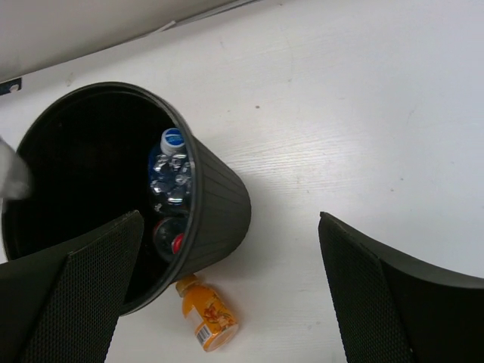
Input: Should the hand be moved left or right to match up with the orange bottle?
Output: For the orange bottle, it's left.
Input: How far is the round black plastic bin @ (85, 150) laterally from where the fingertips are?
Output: 20.0 cm to the left or so.
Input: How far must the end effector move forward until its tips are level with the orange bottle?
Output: 3.5 cm or so.
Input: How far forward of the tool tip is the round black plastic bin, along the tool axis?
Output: I'd say 19.5 cm.
